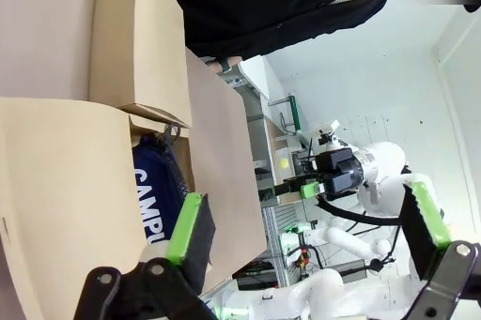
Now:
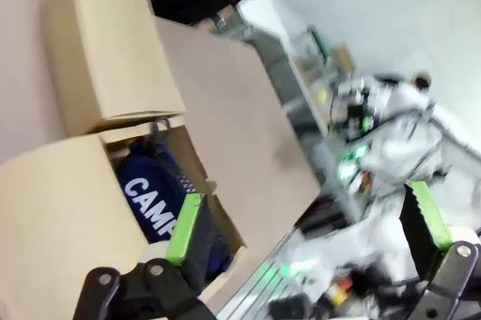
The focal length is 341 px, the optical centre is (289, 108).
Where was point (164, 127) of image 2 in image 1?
[175, 133]
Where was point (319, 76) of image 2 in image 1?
[285, 146]
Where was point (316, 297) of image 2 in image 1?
out of view
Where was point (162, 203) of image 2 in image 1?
[153, 199]
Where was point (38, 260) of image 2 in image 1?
[50, 202]
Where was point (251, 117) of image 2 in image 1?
[228, 158]
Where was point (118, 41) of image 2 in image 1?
[159, 43]
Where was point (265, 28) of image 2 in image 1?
[253, 84]
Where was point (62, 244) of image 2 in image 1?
[76, 196]
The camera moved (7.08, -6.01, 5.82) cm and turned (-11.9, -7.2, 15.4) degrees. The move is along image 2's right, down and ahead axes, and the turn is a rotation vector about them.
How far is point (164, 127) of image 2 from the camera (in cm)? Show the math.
Match in image 1: (175, 133)
Lens distortion: too large to triangulate
Estimated depth ≈ 47.9 cm
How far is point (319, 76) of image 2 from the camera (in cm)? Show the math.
Match in image 1: (285, 146)
Lens distortion: small
Corrected for the turn = (285, 146) rotated by (11.9, 7.2, -15.4) degrees = (328, 70)
Disparity in x = 328 - 319 = 9 px, too small to triangulate
Estimated depth ≈ 237.9 cm
